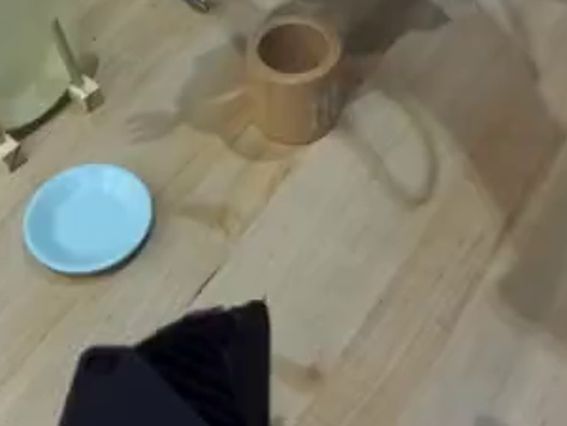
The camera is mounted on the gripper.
Teleop here, how wide is the blue plate so I can set the jaws (centimeters)? Format: JSON Answer: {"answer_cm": 8.1}
I'd like to know the distance between the plate rack at x=0, y=144 and the cup at x=294, y=78. Measure in centimeters. Format: JSON Answer: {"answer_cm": 19.6}
